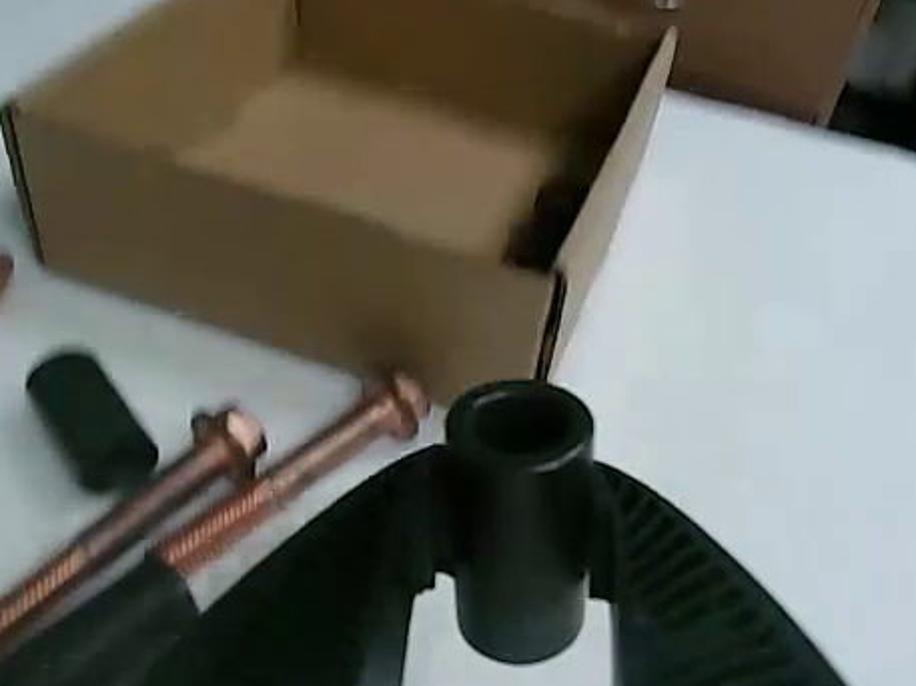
<question>From this photo, how wide is the black sleeve at pixel (524, 470)?
(1) 18 millimetres
(2) 159 millimetres
(3) 37 millimetres
(4) 77 millimetres</question>
<answer>(1)</answer>
<question>Compute the real length of the black sleeve at pixel (524, 470).
(1) 13 millimetres
(2) 23 millimetres
(3) 42 millimetres
(4) 75 millimetres</question>
<answer>(3)</answer>
